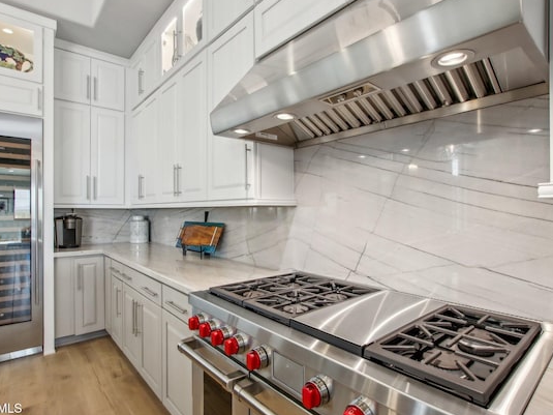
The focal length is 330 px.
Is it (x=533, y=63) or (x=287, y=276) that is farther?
(x=287, y=276)

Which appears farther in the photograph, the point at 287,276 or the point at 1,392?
the point at 1,392

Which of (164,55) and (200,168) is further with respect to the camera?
(164,55)

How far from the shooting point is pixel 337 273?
5.14 feet

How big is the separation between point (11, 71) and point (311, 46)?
260cm

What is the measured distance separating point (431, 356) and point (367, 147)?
94 centimetres

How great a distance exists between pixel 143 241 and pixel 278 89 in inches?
112

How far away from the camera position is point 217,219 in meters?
2.53

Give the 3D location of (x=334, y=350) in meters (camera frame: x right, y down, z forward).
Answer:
(0.15, 0.36, 0.82)

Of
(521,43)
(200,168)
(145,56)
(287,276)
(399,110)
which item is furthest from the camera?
(145,56)

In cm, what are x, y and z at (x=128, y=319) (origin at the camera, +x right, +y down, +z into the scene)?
(-105, 79, 231)

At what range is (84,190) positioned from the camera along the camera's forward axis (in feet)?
10.3

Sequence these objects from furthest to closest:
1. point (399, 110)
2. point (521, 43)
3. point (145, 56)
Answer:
point (145, 56)
point (399, 110)
point (521, 43)

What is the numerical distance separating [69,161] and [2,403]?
1.96 m

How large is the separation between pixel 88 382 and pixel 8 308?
0.91m

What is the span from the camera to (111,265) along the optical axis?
2.76 m

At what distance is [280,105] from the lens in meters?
1.09

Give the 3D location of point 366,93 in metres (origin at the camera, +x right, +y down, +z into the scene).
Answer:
(0.27, -0.34, 0.98)

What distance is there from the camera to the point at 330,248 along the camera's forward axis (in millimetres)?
1606

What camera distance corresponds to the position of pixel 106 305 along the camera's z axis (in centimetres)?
289

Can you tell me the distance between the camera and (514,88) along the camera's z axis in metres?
1.00

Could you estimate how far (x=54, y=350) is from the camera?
8.81 feet

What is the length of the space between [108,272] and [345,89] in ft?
8.93
